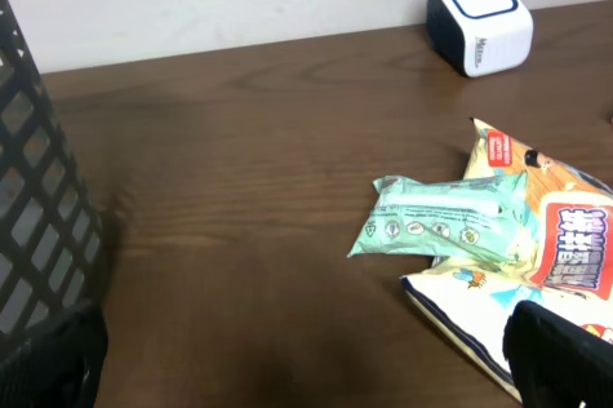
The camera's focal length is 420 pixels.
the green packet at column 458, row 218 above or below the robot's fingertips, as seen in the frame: Above.
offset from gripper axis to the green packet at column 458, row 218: 11 centimetres to the right, 8 centimetres down.
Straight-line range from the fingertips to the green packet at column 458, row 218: 22 centimetres.
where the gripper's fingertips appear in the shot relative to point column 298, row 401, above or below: Above.
